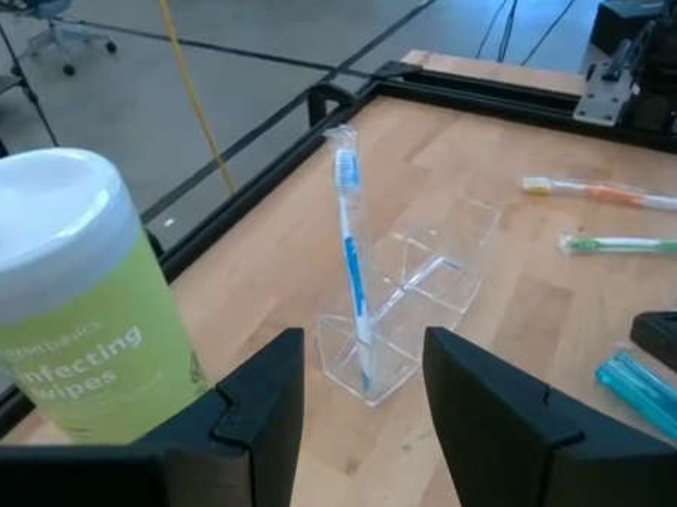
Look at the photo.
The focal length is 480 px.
**How much reach is still needed along the approach axis to get level with the brush seen at column 351, row 240? Use a full sentence.**
The approach depth from the fingertips to the brush seen at column 351, row 240 is about 24.2 centimeters.

**How far away is the cup seen at column 418, row 301 from the hand's fingertips? Use a full sentence.**
The straight-line distance between the gripper tips and the cup seen at column 418, row 301 is 34.6 centimeters.

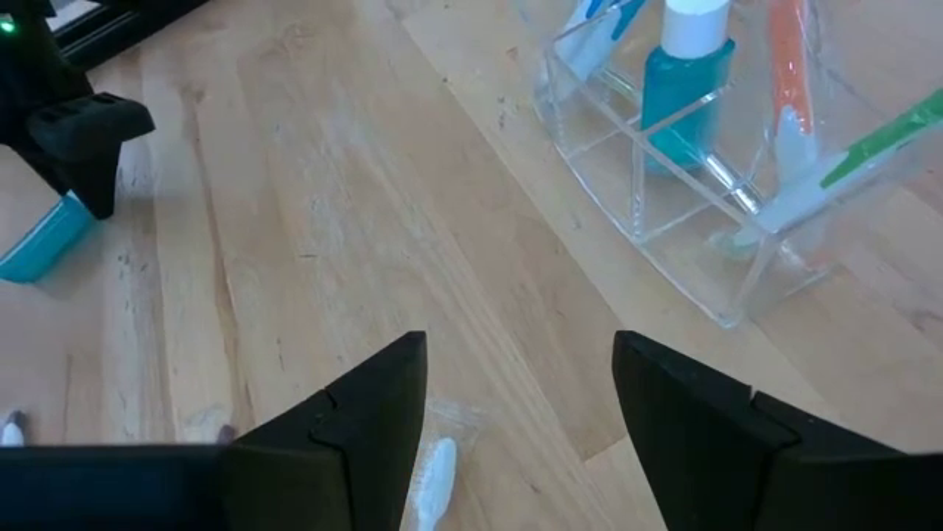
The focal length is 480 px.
**How much reach is still needed along the approach axis to get level with the toothbrush seen at column 432, row 480? Use a full sentence.**
The approach depth from the fingertips to the toothbrush seen at column 432, row 480 is about 5.9 centimeters.

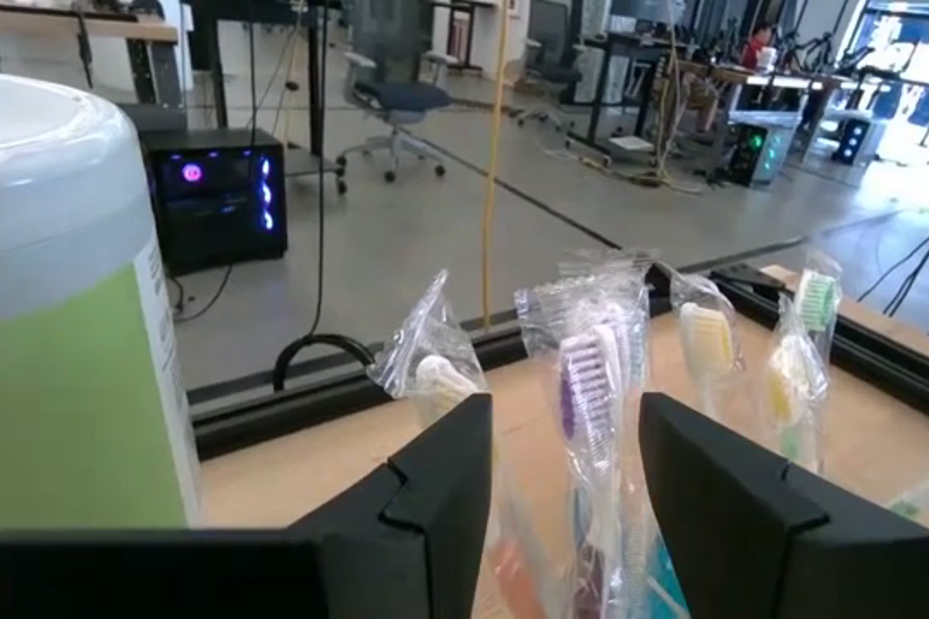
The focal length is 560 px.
**How much reach is still needed along the approach axis to get level with the wrapped purple toothbrush seen at column 585, row 372? Use a full sentence.**
The approach depth from the fingertips to the wrapped purple toothbrush seen at column 585, row 372 is about 3.0 centimeters.

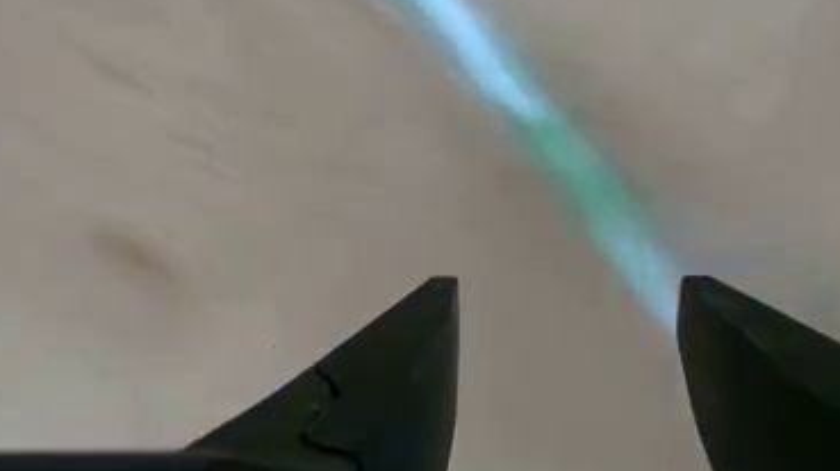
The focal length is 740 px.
**How much reach is still needed along the approach axis to get level with the green toothbrush seen at column 474, row 53? Use a full sentence.**
The approach depth from the fingertips to the green toothbrush seen at column 474, row 53 is about 8.0 centimeters.

